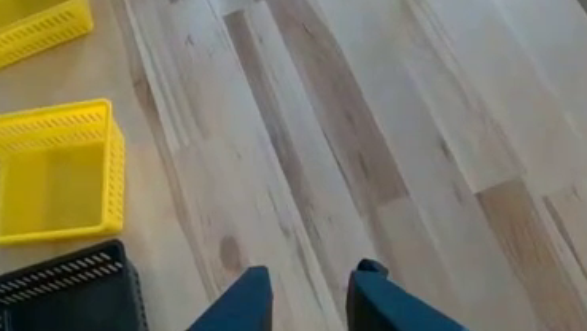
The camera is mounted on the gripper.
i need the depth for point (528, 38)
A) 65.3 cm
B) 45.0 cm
B)
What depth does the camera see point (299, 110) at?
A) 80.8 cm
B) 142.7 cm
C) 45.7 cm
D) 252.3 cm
C)
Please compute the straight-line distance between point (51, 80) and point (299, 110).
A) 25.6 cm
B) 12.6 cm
A)
